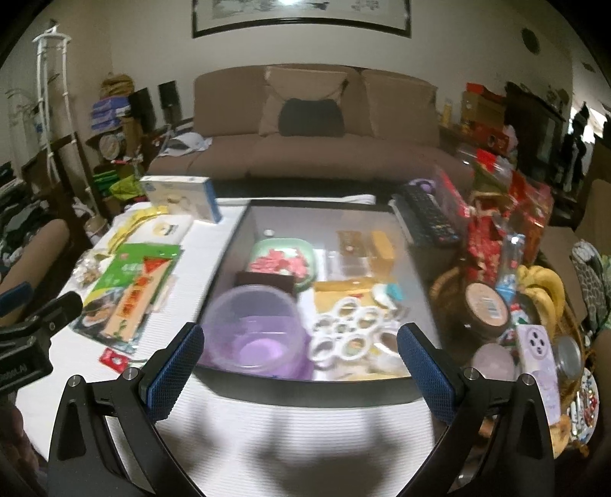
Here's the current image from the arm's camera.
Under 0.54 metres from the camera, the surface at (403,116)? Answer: no
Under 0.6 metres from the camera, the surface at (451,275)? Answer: yes
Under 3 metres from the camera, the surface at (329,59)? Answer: yes
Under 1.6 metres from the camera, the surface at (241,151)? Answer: yes
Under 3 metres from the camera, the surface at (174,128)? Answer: yes
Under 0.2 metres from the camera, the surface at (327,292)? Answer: no
